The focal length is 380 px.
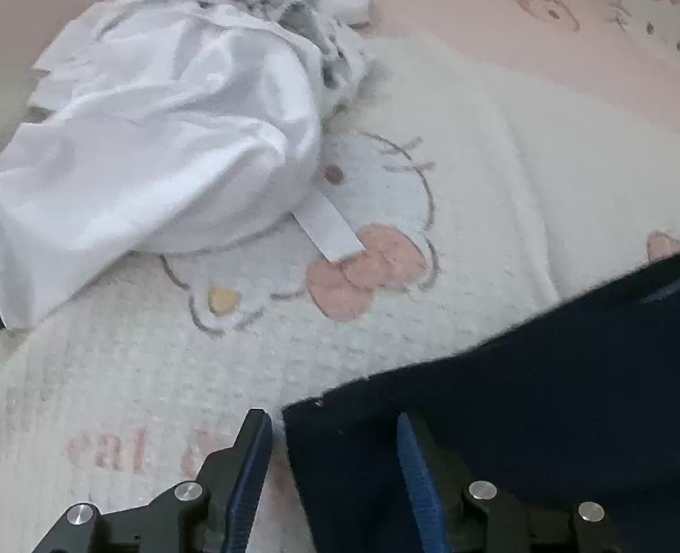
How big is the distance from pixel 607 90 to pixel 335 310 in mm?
356

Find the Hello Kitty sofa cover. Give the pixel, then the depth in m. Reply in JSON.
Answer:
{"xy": [491, 162], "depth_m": 0.216}

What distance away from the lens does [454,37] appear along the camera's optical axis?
303 millimetres

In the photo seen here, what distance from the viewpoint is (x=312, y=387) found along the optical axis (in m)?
0.149

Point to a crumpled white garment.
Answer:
[168,144]

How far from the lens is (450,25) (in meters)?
0.317

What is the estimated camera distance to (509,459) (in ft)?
0.365

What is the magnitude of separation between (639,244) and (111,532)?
290mm

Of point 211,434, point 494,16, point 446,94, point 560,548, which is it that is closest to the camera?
point 560,548

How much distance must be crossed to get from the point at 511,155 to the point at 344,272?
5.72 inches

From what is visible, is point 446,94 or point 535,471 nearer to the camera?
point 535,471

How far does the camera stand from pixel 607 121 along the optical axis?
24.6 centimetres

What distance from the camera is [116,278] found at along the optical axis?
0.571ft

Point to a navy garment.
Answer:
[571,437]

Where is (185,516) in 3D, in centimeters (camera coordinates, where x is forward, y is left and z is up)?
(6.1, 3.2, -4.8)

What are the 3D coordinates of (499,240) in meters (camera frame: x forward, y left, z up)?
(0.185, -0.083, 0.021)

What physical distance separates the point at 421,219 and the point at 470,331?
0.205ft

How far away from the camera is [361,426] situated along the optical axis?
0.406 ft

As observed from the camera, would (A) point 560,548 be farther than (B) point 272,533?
No

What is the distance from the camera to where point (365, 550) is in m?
0.105
